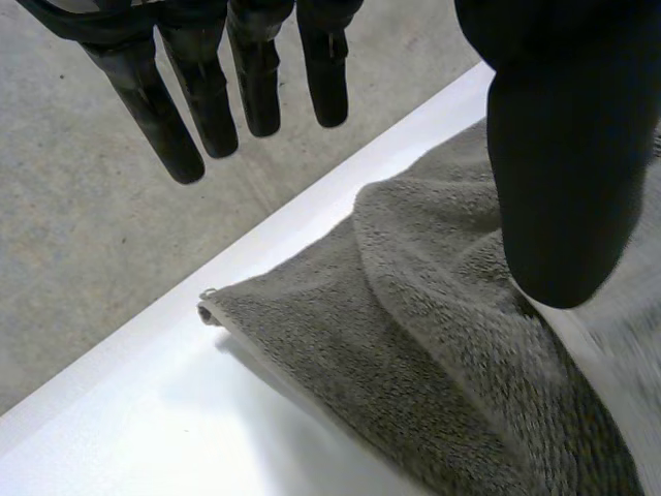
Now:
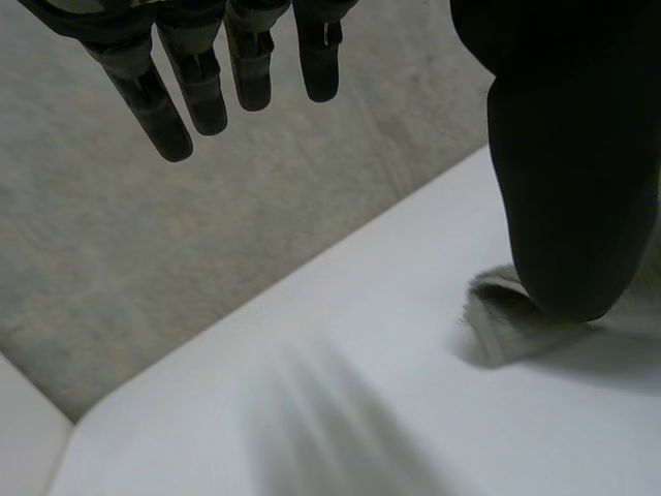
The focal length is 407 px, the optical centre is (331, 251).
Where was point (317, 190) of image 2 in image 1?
[181, 214]
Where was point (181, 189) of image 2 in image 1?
[34, 224]
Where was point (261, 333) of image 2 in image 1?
[118, 355]
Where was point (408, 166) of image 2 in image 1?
[272, 184]
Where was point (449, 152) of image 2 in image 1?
[312, 167]
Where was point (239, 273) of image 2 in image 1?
[107, 300]
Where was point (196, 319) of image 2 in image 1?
[66, 350]
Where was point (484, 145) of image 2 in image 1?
[347, 158]
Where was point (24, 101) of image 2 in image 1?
out of view
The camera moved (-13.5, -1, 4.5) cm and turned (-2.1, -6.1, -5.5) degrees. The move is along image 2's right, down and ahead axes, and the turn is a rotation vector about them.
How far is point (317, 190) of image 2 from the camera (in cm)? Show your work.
In image 1: (181, 214)
Lens distortion: small
Corrected for the turn = (181, 214) rotated by (2.1, 6.1, 5.5) degrees = (233, 189)
Disparity in x = 233 - 317 = -84 px
Pixels from centre = 233 - 331 = -98 px
Depth = (focal length * move right - pixels from centre * move ahead) / disparity = (407 * (-13.5) - (-98) * 4.5) / (-84) = (-5494.5 - (-441)) / (-84) = -5053.5 / (-84) = 60.2 cm
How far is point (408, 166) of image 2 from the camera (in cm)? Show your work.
In image 1: (272, 184)
Lens distortion: small
Corrected for the turn = (272, 184) rotated by (2.1, 6.1, 5.5) degrees = (323, 166)
Disparity in x = 323 - 408 = -85 px
Pixels from centre = 323 - 331 = -8 px
Depth = (focal length * move right - pixels from centre * move ahead) / disparity = (407 * (-13.5) - (-8) * 4.5) / (-85) = (-5494.5 - (-36)) / (-85) = -5458.5 / (-85) = 64.2 cm
